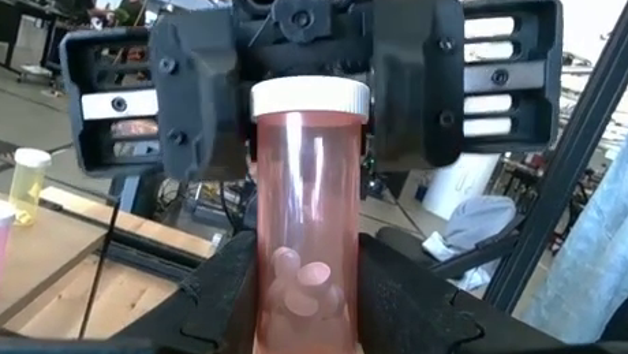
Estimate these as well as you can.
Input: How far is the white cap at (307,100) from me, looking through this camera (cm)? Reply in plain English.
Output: The picture puts the white cap at (307,100) at a depth of 9.0 cm.
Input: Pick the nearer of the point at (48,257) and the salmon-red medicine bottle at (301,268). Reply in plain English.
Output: In the comparison between the point at (48,257) and the salmon-red medicine bottle at (301,268), the closer to the camera is the salmon-red medicine bottle at (301,268).
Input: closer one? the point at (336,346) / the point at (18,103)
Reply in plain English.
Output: Depth-wise, of the point at (336,346) and the point at (18,103), the nearer is the point at (336,346).
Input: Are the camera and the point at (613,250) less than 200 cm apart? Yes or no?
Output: no
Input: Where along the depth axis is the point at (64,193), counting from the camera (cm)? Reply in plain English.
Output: The range from the camera to the point at (64,193) is 76.9 cm.
